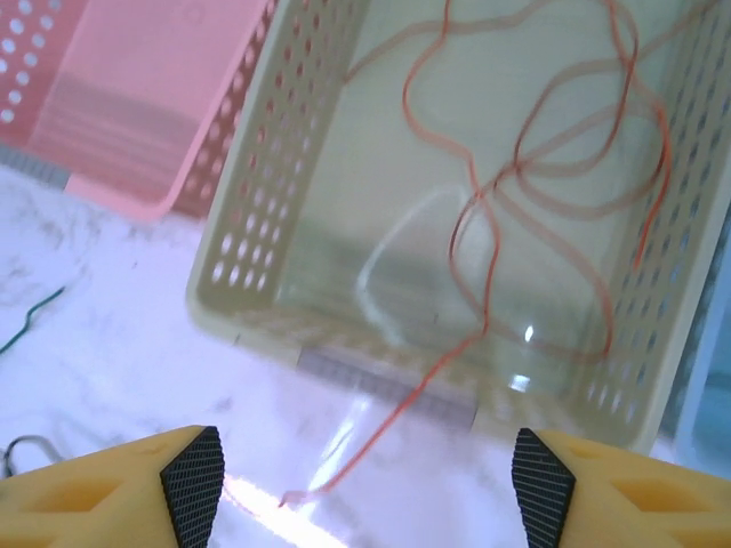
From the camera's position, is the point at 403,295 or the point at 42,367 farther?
the point at 42,367

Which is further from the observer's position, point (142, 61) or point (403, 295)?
point (142, 61)

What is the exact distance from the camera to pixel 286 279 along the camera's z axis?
291mm

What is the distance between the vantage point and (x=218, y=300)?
0.23 metres

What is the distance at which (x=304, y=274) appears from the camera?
0.29 meters

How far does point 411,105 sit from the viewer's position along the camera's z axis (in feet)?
0.94

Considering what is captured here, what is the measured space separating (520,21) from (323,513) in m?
0.33

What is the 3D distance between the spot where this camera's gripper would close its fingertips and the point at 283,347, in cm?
11.6

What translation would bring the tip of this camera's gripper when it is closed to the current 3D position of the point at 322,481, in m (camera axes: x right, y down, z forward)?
(-0.027, 0.090, 0.182)

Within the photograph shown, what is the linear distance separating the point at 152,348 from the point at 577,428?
0.869 ft

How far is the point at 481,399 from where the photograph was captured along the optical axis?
0.20 m

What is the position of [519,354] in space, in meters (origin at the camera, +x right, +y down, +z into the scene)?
(0.088, 0.044, 0.258)

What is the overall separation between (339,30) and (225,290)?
0.567 feet

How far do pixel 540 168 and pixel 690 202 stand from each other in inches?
3.46

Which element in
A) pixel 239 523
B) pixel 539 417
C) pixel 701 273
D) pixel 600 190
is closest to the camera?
pixel 701 273

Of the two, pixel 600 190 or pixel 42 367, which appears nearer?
pixel 600 190

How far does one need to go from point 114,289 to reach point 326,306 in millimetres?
158

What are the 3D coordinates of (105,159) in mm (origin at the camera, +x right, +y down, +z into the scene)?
(-192, -87, 330)

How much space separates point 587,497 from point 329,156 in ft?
0.85

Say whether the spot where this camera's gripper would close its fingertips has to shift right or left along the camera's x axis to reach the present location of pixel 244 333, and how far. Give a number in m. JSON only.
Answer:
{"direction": "left", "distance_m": 0.056}

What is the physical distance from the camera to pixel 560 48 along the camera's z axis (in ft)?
0.89

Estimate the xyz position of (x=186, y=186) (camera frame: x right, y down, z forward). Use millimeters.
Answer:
(-91, -46, 229)

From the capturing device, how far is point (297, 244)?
11.46 inches

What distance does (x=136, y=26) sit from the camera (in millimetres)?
335

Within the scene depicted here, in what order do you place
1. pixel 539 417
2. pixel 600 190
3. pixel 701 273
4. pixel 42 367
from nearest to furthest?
1. pixel 701 273
2. pixel 539 417
3. pixel 600 190
4. pixel 42 367

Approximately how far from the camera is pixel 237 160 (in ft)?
0.72

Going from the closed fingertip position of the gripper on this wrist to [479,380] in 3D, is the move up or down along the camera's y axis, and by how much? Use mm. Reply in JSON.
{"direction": "down", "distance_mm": 21}
